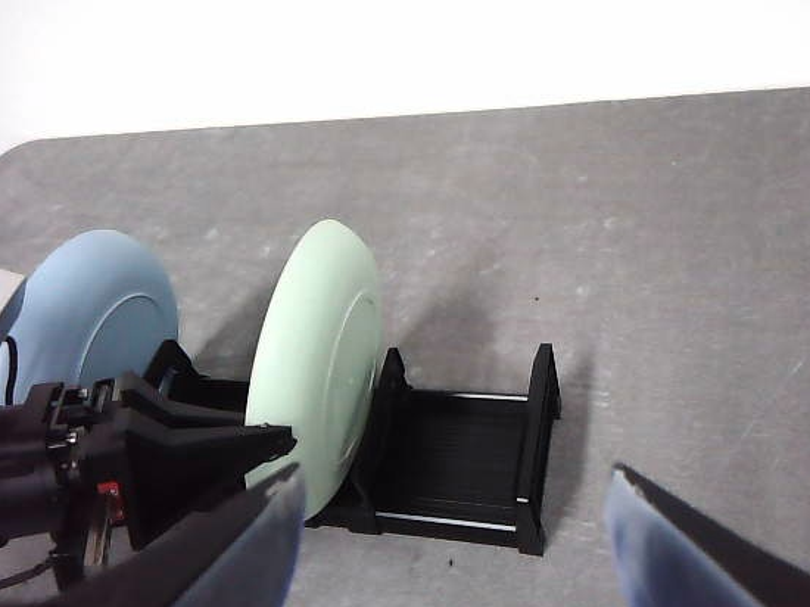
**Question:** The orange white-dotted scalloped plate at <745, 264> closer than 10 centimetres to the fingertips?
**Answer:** Not in view

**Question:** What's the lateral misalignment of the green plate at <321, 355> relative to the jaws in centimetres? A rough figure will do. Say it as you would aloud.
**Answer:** Seven centimetres left

